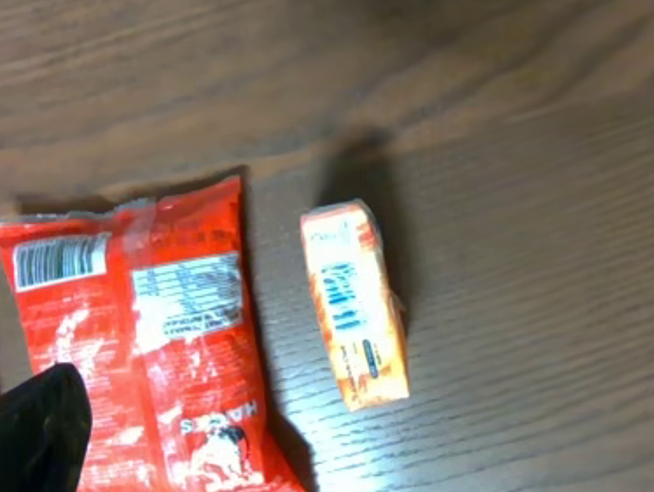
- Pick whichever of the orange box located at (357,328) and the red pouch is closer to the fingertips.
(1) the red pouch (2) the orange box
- 2
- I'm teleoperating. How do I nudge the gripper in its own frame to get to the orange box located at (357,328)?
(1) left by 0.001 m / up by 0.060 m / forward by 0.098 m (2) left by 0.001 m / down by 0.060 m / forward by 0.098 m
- 2
